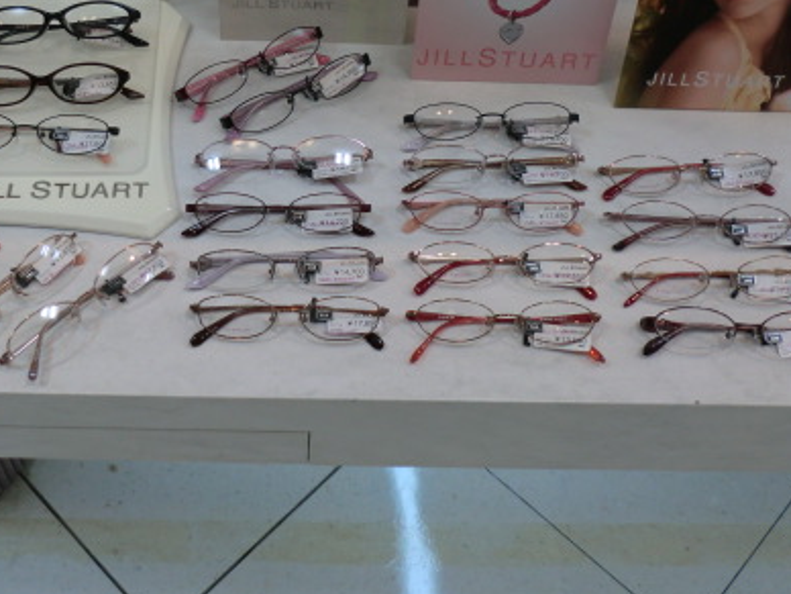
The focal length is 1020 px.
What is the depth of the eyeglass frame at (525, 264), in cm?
70.7
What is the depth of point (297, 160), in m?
0.752
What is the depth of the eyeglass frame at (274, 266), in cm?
70.7
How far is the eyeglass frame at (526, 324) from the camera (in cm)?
67.6
